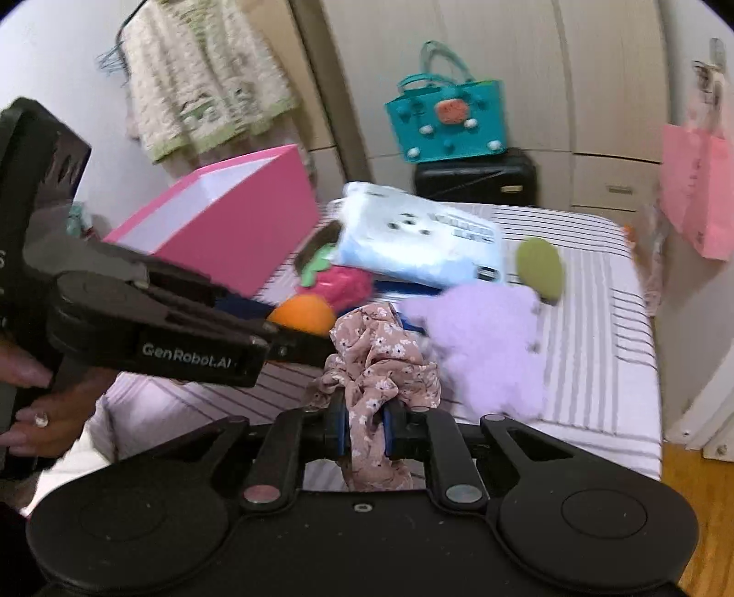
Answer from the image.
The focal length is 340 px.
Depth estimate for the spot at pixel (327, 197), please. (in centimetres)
I'd estimate 143.7 centimeters.
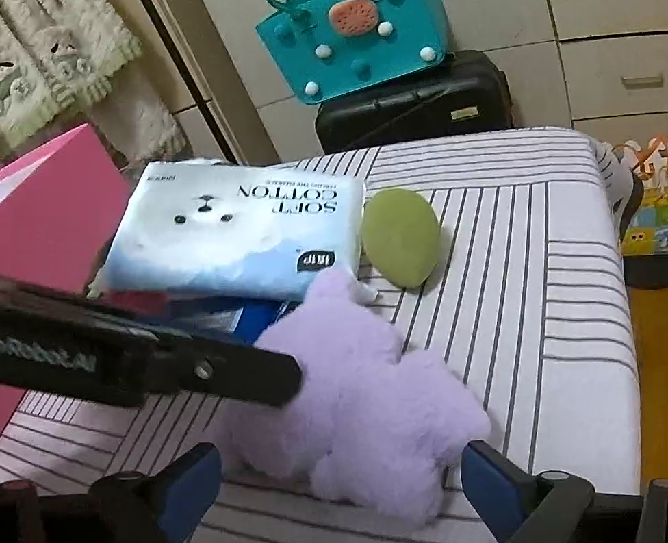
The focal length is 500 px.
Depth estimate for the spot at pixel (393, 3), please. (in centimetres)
I'd estimate 79.8 centimeters.
